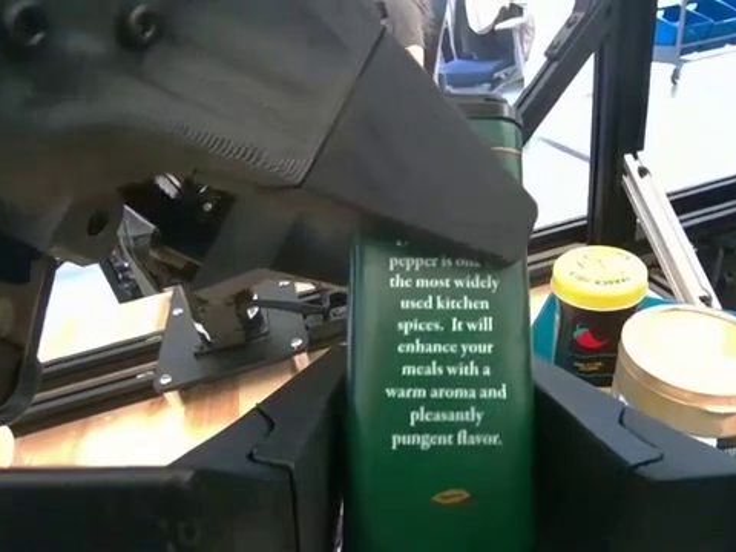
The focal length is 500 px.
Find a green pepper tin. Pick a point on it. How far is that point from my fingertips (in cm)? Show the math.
Where the fingertips would meet: pixel (429, 367), depth: about 11.0 cm
Green pepper tin: pixel (439, 384), depth: about 8.1 cm
Ahead = object depth - fingertip depth = 8.1 - 11.0 = -2.9 cm
Right of the fingertips: about -0.1 cm
Down from the fingertips: about -0.2 cm
Straight-line distance = sqrt(ahead^2 + right^2 + down^2) = sqrt((-2.9)^2 + (-0.1)^2 + (-0.2)^2) = 2.9 cm
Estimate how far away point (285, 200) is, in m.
0.07
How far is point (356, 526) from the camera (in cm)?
7.9
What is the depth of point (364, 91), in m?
0.07
